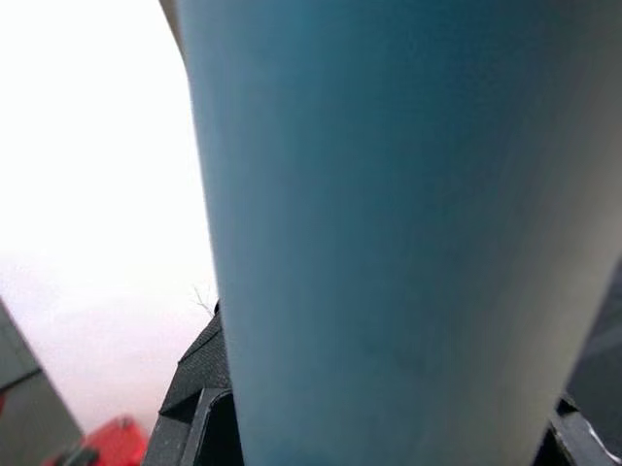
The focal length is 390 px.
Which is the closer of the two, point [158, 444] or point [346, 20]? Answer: Point [346, 20]
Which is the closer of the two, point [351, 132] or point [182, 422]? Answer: Point [351, 132]
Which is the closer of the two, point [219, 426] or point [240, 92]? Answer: Point [240, 92]
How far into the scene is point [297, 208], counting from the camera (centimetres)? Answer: Approx. 4.5cm
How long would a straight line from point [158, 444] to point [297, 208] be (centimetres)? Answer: Approx. 4.5cm
